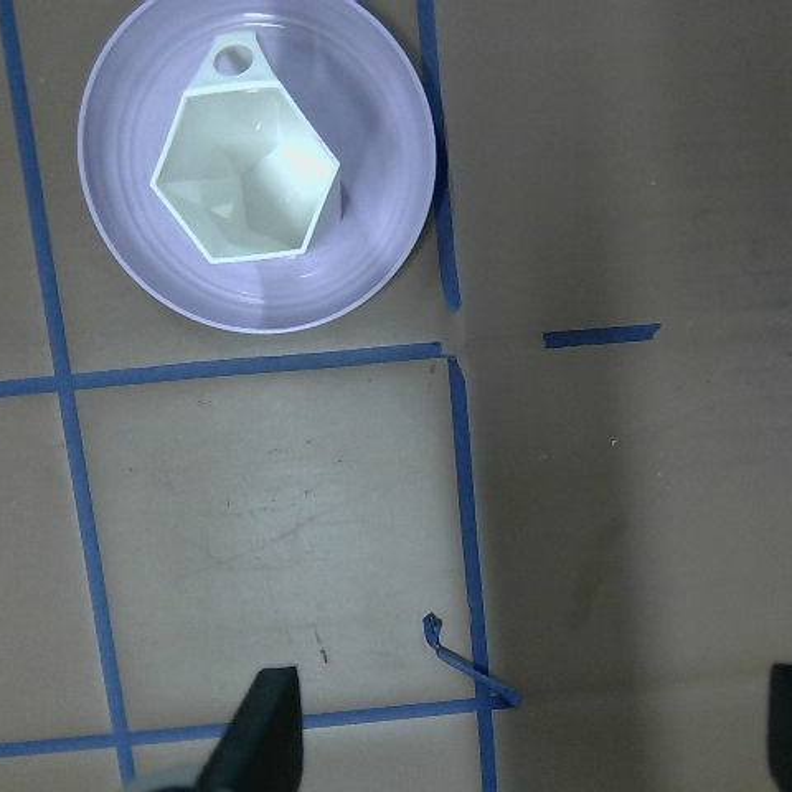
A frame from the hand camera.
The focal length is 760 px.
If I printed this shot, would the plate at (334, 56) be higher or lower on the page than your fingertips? Higher.
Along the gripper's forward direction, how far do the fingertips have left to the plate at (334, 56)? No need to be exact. Around 31 centimeters.
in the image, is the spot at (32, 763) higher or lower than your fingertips Lower.
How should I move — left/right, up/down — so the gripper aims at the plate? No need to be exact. Left by 10 centimeters, then up by 22 centimeters.
